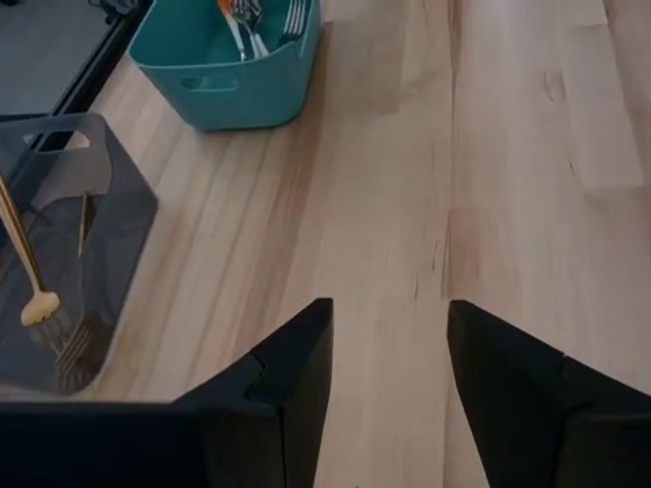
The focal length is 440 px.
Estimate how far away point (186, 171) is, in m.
0.390
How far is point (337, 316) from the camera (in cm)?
29.1
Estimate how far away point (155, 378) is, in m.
0.289
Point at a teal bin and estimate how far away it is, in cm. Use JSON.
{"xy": [227, 94], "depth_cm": 35.9}
